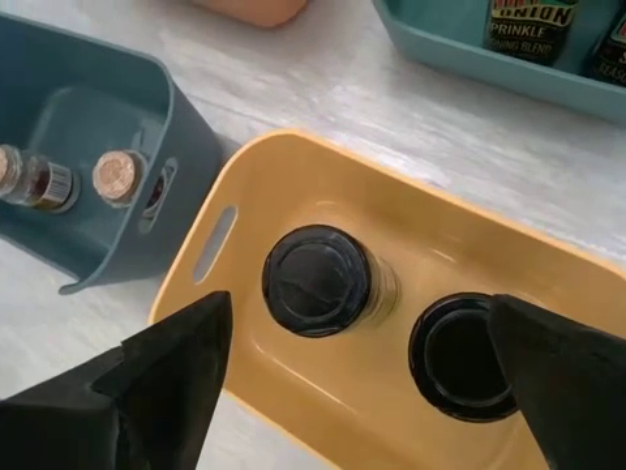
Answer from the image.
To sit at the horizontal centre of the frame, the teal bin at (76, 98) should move right.
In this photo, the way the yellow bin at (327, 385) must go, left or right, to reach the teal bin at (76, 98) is left.
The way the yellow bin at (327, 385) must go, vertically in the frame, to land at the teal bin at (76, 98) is up.
